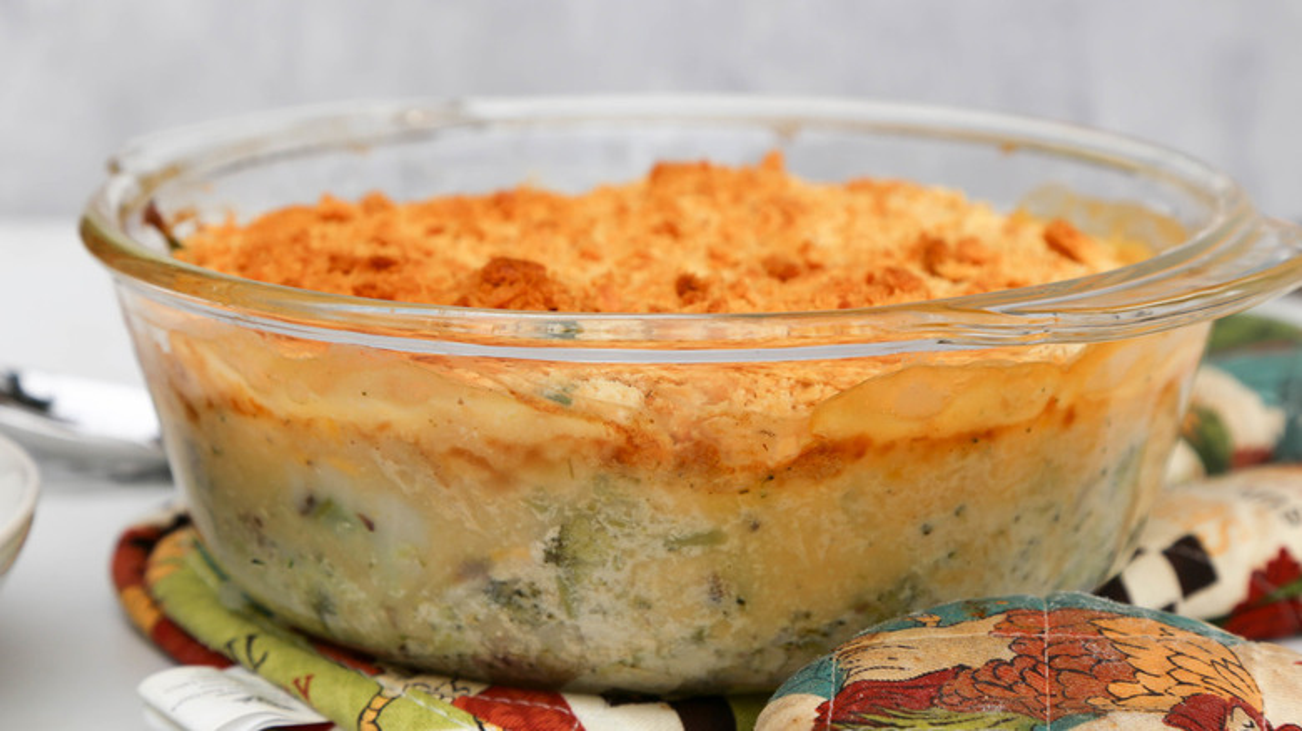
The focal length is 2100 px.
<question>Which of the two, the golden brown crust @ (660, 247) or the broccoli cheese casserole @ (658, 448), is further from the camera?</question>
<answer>The golden brown crust.</answer>
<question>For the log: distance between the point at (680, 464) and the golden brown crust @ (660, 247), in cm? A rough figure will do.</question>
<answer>10 centimeters.</answer>
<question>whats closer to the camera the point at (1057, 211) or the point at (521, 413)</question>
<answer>The point at (521, 413).</answer>
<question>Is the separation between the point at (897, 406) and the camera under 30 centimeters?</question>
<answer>No.</answer>
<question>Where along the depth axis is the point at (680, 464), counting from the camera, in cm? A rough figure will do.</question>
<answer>35 centimeters.</answer>
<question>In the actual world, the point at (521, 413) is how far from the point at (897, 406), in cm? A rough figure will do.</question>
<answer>6 centimeters.</answer>
